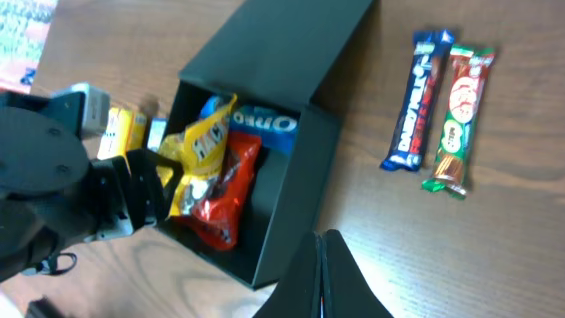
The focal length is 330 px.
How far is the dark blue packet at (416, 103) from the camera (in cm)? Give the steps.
Actual size ≈ 14.0 cm
Edge pixels: (400, 168), (435, 31)
Size in pixels = √((435 − 400)² + (168 − 31)²) = 141 px
Distance from the camera = focal length × actual size / size in pixels = 330 × 14.0 / 141 = 32.8 cm
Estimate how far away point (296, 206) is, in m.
0.331
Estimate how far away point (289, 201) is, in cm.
31.9
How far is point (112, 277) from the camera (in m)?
0.528
